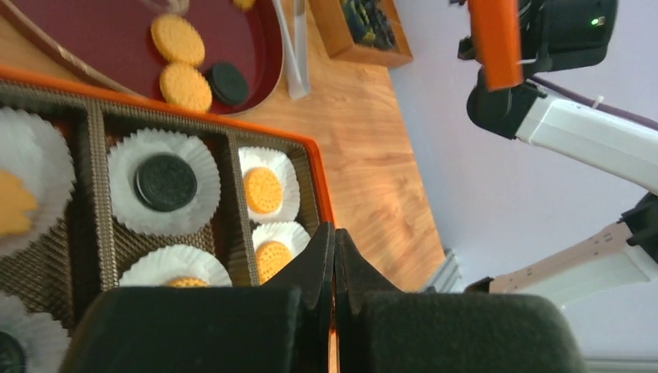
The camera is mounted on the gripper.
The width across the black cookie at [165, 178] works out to 4.7 centimetres.
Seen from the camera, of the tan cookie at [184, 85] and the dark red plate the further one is the tan cookie.
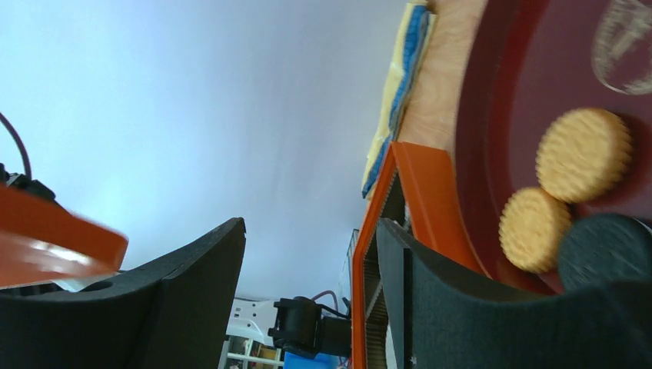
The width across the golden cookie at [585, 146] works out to 4.6 centimetres.
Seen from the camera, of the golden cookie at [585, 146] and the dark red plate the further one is the dark red plate.
